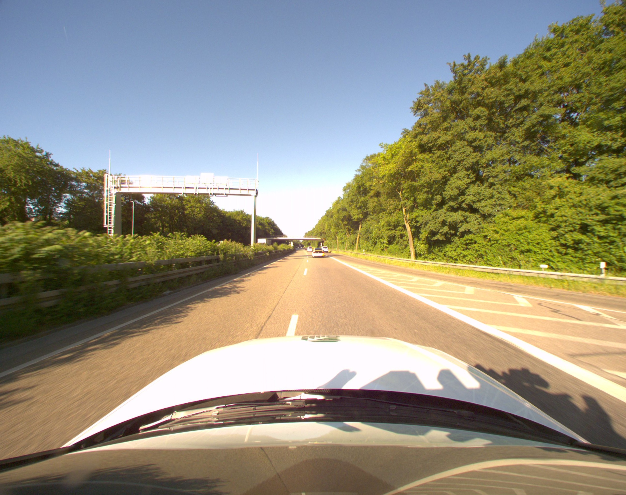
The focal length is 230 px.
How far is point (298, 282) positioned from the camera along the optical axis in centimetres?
1029

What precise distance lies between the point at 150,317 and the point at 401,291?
7.00 meters

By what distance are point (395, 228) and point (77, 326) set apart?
28.0 meters

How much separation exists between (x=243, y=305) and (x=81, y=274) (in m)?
3.59

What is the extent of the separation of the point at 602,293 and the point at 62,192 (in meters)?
63.2

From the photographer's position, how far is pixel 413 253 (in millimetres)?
25149

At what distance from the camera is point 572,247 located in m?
11.7

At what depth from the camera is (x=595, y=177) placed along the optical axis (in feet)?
38.5

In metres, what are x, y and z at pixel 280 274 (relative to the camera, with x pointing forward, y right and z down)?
(13.46, -2.09, 1.60)

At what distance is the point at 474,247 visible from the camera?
642 inches

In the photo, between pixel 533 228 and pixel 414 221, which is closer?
pixel 533 228

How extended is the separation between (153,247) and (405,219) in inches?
860

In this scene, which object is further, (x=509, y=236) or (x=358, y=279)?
(x=509, y=236)

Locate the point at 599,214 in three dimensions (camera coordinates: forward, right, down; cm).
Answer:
(1027, 1238, -138)

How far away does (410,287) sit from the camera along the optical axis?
8.48 m

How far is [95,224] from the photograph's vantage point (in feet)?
144

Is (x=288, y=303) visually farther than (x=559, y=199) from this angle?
No

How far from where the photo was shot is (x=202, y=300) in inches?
275

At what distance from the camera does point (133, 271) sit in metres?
7.00

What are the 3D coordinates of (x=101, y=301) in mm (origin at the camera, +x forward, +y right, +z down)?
(5580, -5154, 1288)

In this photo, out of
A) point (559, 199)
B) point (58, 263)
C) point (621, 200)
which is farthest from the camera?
point (559, 199)

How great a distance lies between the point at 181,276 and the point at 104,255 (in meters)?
3.54

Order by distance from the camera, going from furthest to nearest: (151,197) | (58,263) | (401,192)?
1. (151,197)
2. (401,192)
3. (58,263)
